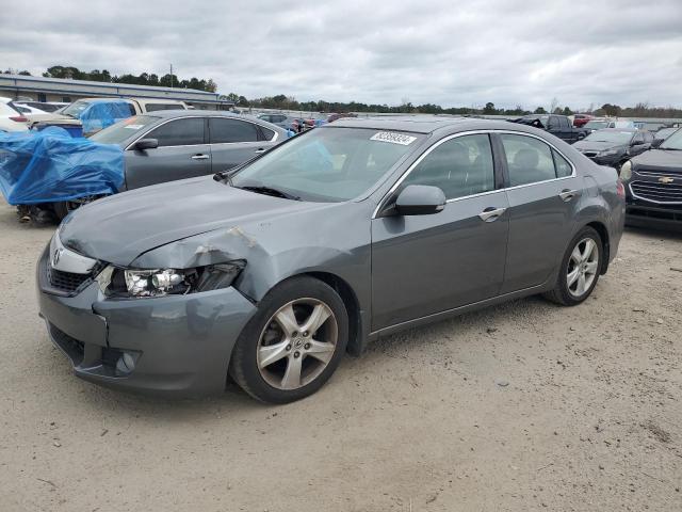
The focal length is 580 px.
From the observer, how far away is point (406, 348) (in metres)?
4.20

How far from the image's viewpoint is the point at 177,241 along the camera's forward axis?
303 centimetres

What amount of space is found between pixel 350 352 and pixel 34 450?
5.85ft

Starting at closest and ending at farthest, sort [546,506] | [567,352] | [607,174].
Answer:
[546,506] < [567,352] < [607,174]

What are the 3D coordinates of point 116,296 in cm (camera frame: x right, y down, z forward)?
(-113, 20, 295)

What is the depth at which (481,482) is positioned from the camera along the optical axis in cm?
275

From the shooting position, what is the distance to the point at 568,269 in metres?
4.98

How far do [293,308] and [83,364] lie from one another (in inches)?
44.6

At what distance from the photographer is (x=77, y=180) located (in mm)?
7535

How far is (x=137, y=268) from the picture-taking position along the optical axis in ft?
9.68

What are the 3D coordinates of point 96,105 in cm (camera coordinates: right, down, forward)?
(-639, -394, 1528)

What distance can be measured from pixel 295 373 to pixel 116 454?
1.00 meters

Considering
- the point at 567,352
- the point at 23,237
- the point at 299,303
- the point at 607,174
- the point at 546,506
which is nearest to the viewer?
the point at 546,506

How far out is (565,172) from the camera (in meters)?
4.89

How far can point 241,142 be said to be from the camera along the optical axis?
8773 mm

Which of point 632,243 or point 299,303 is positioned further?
point 632,243

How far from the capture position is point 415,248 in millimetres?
3715

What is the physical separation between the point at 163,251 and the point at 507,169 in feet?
8.74

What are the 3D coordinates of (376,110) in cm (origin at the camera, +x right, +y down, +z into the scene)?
(299, -1219, 4903)

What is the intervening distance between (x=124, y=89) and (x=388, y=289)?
37.4 metres

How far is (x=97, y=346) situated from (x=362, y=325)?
4.90 ft

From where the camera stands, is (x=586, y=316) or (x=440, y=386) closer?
(x=440, y=386)
